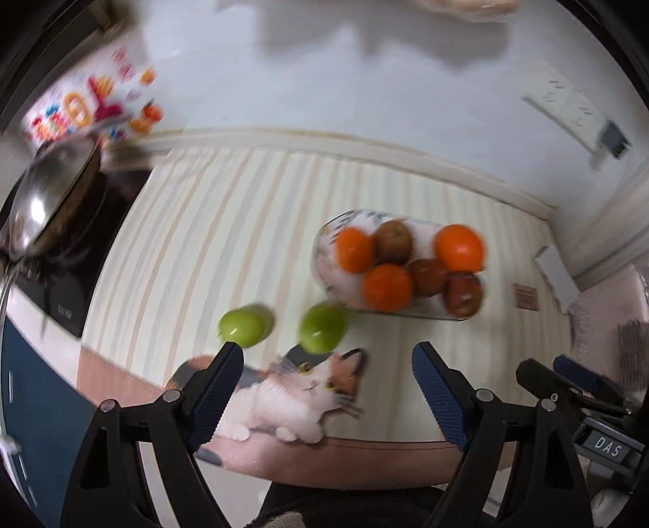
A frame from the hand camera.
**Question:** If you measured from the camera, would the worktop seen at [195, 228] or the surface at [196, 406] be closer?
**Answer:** The surface at [196, 406].

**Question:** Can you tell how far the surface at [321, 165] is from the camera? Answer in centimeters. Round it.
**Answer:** 45 cm.

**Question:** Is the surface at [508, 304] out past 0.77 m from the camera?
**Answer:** No.

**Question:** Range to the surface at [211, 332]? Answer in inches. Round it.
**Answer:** 13 in.

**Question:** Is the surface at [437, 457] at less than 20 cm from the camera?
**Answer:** No.

